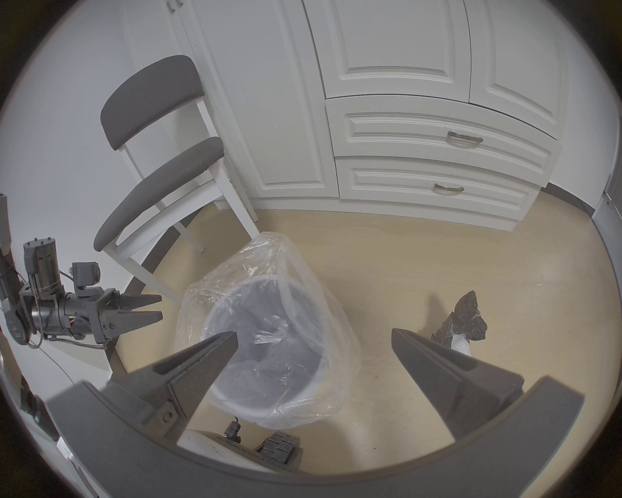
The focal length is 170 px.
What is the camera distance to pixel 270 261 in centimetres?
30.3

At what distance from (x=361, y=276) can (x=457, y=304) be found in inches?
11.31

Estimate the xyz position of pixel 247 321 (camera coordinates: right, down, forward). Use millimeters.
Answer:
(-140, 157, 342)

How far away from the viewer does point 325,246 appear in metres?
0.63

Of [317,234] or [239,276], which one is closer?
[239,276]

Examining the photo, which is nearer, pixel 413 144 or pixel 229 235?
pixel 413 144

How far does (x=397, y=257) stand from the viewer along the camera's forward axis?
1.748 feet

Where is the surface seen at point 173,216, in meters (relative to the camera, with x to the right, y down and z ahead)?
(-0.292, -0.071, 0.291)

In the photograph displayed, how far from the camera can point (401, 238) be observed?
577mm

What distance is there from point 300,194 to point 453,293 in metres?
0.68

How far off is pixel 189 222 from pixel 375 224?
1151 mm

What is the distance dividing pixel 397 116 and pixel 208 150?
469mm

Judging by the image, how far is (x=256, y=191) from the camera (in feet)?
2.50

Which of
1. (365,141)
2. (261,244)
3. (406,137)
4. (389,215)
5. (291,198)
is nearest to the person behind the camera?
(261,244)

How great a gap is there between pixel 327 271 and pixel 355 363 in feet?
0.96

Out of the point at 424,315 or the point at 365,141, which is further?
the point at 365,141

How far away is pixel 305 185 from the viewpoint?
0.66 m

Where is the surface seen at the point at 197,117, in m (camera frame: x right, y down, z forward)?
(-0.462, -0.535, 0.488)

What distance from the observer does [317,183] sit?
2.082 ft

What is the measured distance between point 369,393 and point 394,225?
0.57m

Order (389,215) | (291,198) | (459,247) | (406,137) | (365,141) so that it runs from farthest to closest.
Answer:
(291,198), (389,215), (459,247), (365,141), (406,137)

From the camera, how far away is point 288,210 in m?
0.82

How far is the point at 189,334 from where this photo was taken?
0.23 metres
